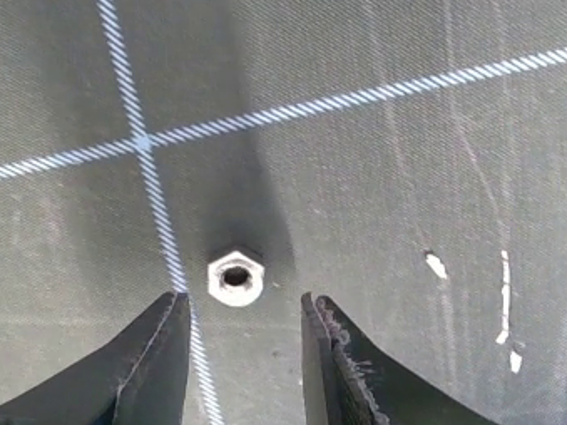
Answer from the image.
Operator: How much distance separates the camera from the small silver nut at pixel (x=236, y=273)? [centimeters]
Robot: 16.4
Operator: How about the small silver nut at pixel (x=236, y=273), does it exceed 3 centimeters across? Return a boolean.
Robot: False
